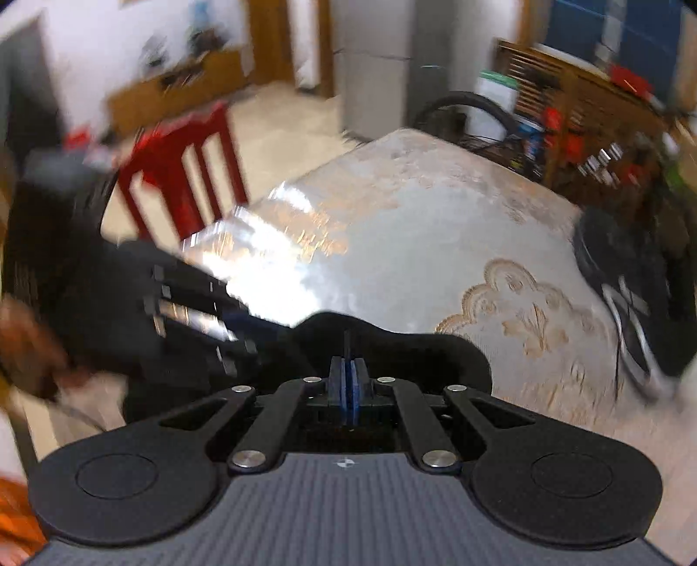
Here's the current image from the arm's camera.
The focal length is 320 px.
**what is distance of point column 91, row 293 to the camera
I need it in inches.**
Looks like 5.4 in.

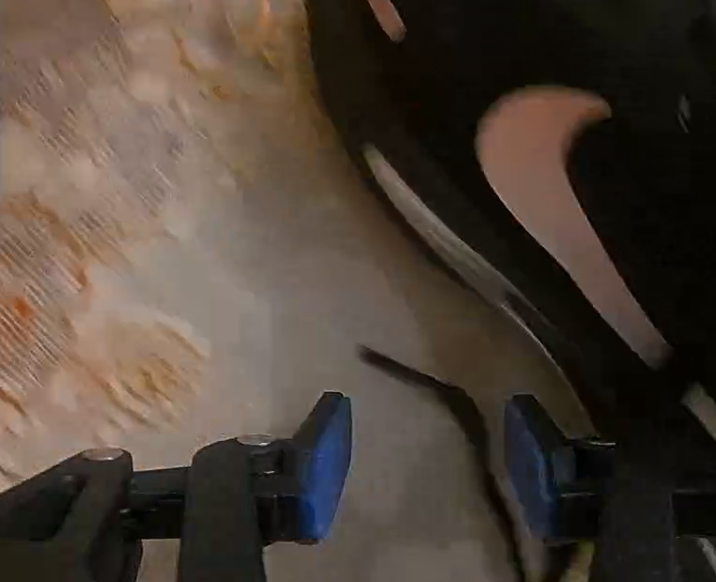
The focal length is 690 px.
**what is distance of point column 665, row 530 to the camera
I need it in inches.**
Looks like 2.8 in.

